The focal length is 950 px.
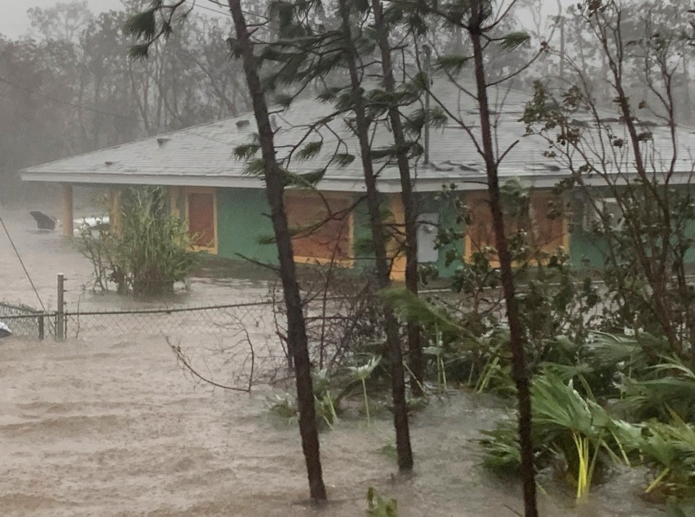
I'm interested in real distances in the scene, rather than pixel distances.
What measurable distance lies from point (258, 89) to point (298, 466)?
299 cm

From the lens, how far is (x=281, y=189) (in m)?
6.36

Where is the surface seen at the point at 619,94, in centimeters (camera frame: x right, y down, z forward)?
(207, -125, 727)

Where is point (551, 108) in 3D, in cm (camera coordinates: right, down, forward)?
(186, -137, 871)

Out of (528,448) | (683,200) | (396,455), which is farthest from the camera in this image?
(683,200)

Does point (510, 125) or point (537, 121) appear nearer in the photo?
point (537, 121)

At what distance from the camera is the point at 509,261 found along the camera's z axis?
15.4 feet

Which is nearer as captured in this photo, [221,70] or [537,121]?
[537,121]

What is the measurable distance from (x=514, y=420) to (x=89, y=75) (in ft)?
167

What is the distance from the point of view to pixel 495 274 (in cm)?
846

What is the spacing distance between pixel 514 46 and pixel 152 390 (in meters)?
6.36

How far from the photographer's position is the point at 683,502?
5473mm

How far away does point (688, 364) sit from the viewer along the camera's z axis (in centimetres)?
711

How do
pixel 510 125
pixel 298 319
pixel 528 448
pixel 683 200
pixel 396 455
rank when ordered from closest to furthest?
pixel 528 448 → pixel 298 319 → pixel 396 455 → pixel 683 200 → pixel 510 125

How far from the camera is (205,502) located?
659 cm

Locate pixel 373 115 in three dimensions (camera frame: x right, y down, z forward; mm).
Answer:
(202, -1126, 7508)

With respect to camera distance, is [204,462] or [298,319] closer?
[298,319]

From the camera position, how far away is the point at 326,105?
75.7 ft

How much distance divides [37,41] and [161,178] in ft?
122

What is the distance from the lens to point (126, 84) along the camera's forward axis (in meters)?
52.8

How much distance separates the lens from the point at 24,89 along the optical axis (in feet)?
158

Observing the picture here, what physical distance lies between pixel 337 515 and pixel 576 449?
167cm

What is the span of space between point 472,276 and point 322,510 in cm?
344
